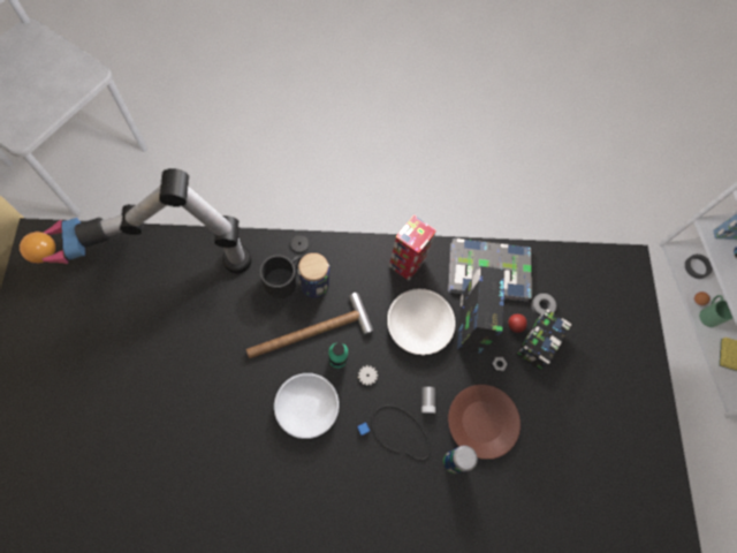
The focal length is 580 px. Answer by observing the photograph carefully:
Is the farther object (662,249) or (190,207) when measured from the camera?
(662,249)

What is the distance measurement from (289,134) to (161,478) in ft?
5.212

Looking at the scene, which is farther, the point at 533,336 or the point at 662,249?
the point at 662,249

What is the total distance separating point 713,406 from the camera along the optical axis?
2183mm

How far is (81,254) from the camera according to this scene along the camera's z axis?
4.687 ft

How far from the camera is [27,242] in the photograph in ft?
4.624

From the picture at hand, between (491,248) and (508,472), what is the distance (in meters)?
0.587

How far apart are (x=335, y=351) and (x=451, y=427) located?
0.343m

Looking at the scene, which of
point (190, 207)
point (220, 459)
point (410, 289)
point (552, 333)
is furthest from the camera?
point (410, 289)

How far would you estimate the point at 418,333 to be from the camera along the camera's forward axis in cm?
152.0

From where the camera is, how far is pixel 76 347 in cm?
145.6

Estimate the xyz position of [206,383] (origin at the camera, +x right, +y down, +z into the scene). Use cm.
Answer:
(-40.3, 26.5, 144.3)

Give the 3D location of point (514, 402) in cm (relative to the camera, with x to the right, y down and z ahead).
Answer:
(37.1, 32.1, 147.4)

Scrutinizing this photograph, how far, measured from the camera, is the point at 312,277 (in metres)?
1.423

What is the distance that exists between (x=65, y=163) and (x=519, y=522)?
217.2cm

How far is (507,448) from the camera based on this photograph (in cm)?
141.0

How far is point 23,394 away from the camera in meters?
1.406
